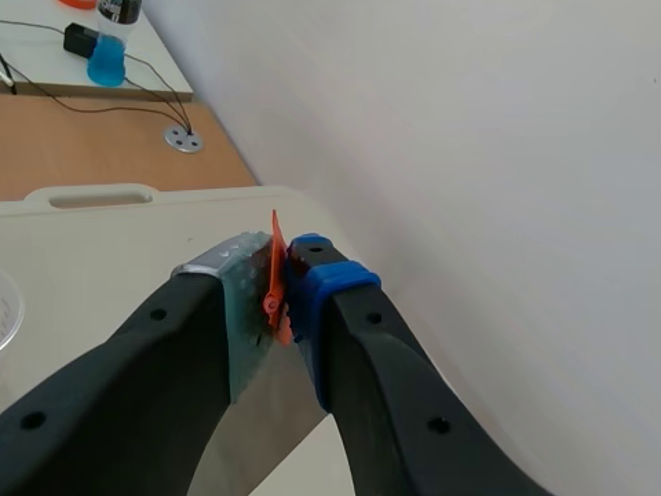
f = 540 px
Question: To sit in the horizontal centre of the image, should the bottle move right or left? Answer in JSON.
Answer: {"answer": "right"}

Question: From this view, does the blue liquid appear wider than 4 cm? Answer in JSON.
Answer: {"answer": true}

